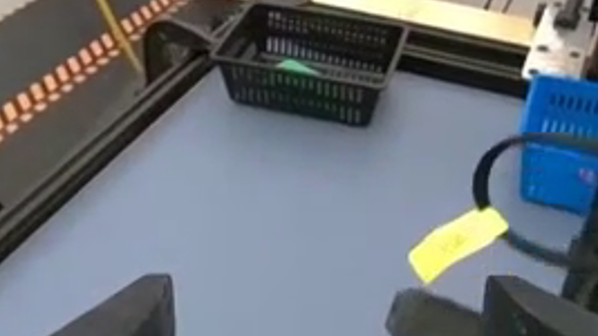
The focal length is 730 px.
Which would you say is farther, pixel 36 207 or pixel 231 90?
pixel 231 90

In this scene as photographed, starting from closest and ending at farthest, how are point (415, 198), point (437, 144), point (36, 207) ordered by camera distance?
point (36, 207) < point (415, 198) < point (437, 144)

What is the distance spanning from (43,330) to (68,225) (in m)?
0.100

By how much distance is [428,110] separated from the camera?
0.672 m

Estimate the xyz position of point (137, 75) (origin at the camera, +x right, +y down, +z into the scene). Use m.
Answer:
(-0.533, -0.305, 2.373)

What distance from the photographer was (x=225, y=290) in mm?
481

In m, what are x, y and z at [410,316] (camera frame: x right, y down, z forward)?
(0.042, 0.056, 0.275)

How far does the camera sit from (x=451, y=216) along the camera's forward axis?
1.810 ft

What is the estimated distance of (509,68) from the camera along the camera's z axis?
711 mm

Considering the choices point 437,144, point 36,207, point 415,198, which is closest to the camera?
point 36,207

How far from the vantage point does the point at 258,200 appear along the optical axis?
0.557 metres

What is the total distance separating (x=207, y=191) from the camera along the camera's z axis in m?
0.564

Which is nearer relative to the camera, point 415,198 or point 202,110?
point 415,198

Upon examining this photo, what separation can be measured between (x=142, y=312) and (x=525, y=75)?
0.654 meters

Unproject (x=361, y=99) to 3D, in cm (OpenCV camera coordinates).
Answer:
(5.2, -5.8, 62.2)

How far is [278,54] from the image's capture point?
0.722 metres

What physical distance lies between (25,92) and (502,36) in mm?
1855

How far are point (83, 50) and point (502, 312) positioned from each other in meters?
2.569

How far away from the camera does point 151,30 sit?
725mm

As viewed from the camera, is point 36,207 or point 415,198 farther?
point 415,198

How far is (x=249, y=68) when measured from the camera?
62.9 cm

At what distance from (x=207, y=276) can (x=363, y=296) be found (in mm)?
106

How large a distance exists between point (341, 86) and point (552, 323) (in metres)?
0.539
